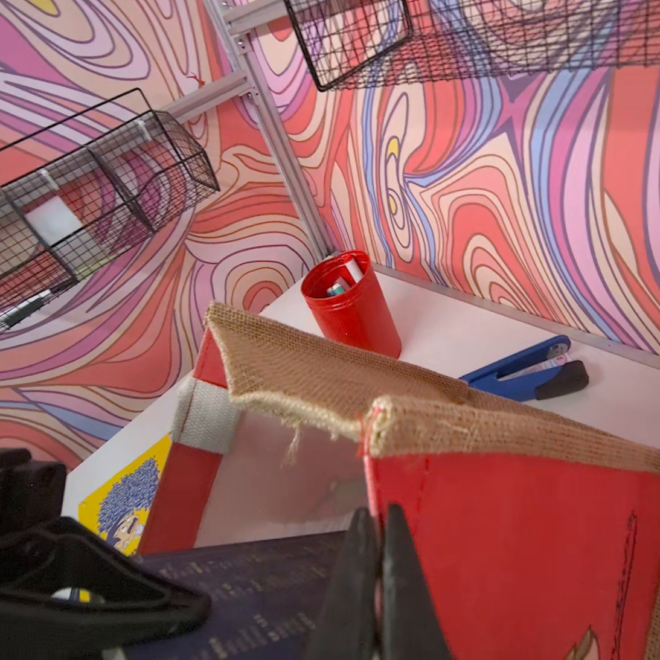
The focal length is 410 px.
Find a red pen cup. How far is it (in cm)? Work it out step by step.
Pixel: (352, 316)
Edges: (319, 324), (385, 299)
Size in pixels = sqrt((385 - 319)**2 + (324 - 299)**2) = 71 px
Actual size ~ 9.9 cm
Distance from the camera = focal length * actual size / size in pixels = 410 * 9.9 / 71 = 57.2 cm
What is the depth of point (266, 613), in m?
0.157
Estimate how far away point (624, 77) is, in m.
0.395
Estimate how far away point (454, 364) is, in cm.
59.6
